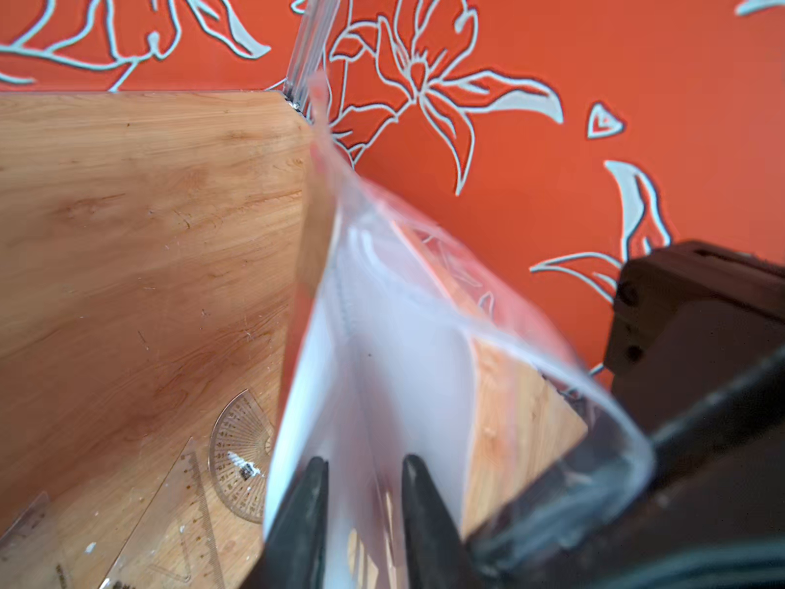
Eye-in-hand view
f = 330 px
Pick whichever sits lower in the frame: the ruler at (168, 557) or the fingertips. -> The ruler at (168, 557) is lower in the frame.
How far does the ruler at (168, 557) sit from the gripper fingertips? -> 19.7 cm from the fingertips.
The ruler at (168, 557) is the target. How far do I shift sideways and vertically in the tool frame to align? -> It's 12.1 cm left and 14.7 cm down in the gripper's frame.
